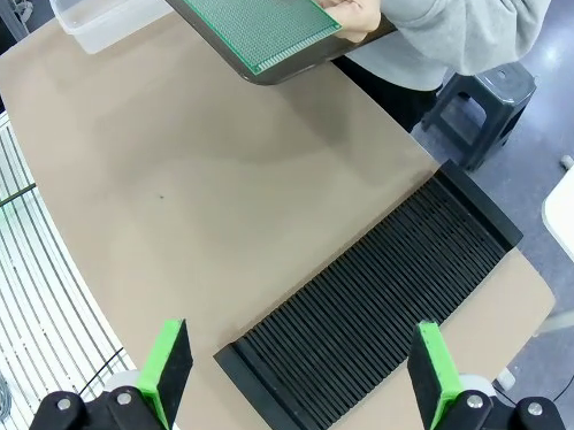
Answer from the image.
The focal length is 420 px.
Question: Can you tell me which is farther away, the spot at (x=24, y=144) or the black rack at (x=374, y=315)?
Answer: Looks like the spot at (x=24, y=144).

